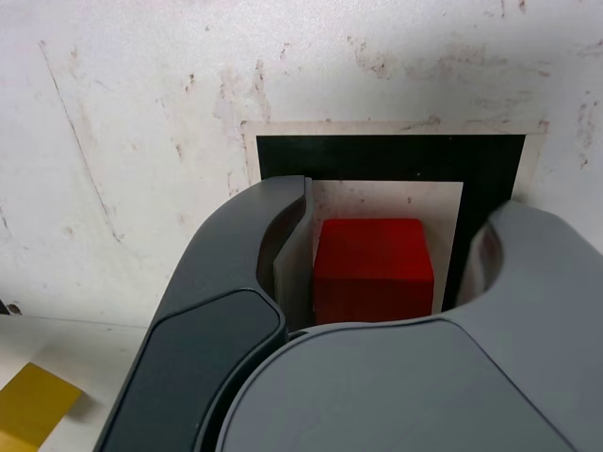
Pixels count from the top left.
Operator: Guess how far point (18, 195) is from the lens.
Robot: 0.176 metres.
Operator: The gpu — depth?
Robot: Not visible.
